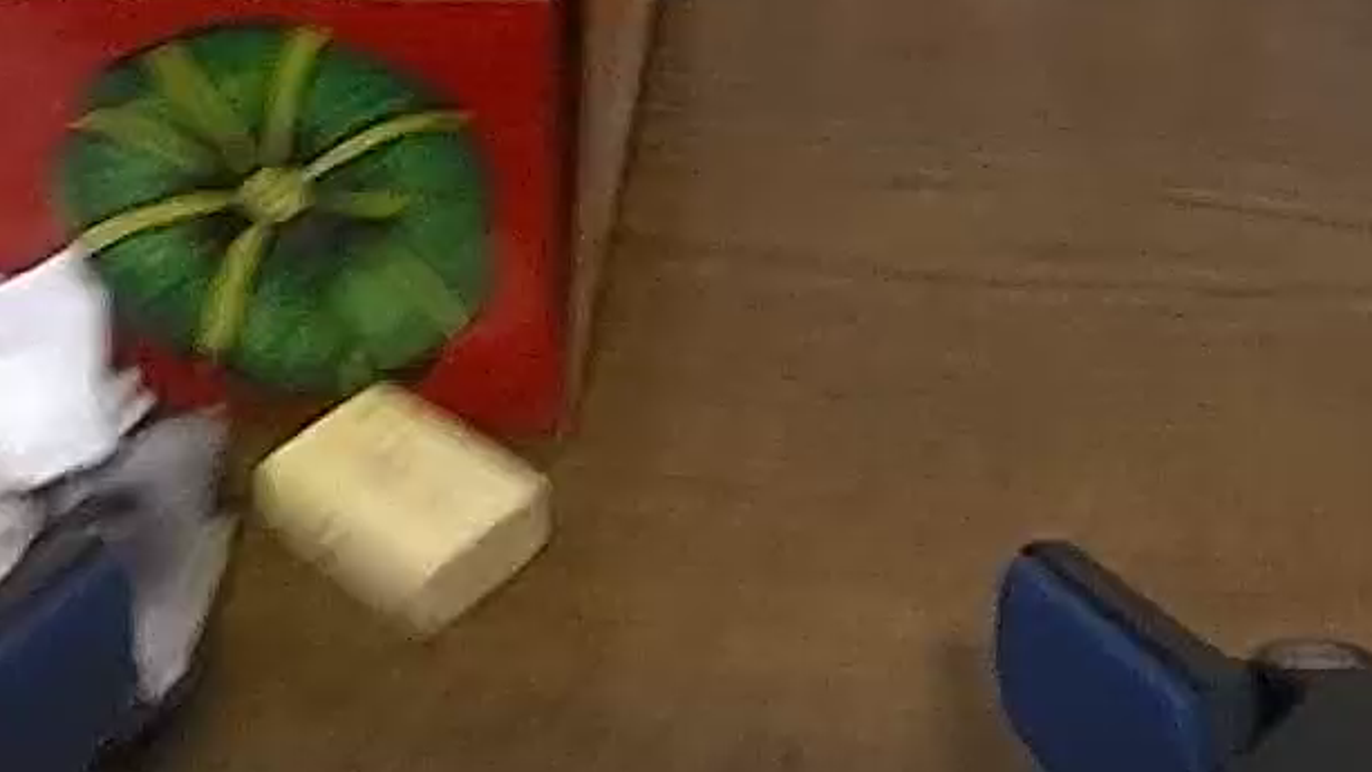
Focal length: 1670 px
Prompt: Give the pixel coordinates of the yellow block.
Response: (401, 506)

